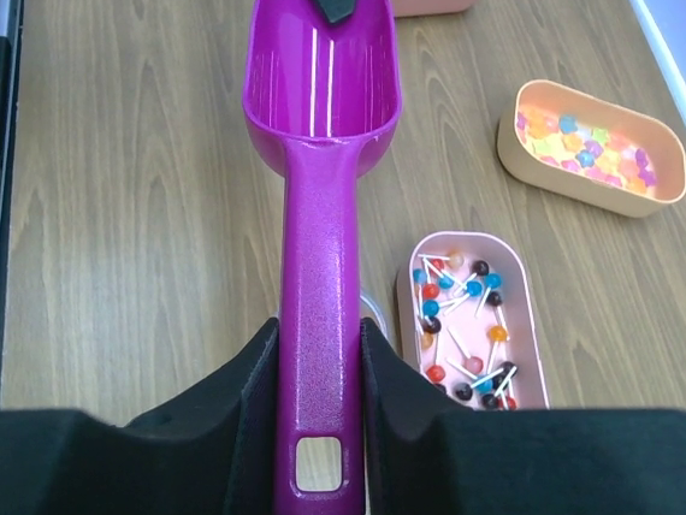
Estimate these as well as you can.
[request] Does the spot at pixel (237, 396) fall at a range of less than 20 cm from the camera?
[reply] yes
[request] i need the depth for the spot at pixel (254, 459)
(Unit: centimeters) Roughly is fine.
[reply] It's about 9 cm away.
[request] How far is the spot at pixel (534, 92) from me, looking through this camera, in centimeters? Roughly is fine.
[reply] 48 cm from the camera.
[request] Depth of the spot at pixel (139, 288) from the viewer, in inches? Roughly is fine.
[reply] 14 in or so.
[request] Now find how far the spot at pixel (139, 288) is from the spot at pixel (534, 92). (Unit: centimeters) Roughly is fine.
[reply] About 42 cm, straight-line.
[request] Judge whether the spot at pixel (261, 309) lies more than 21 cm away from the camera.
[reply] yes
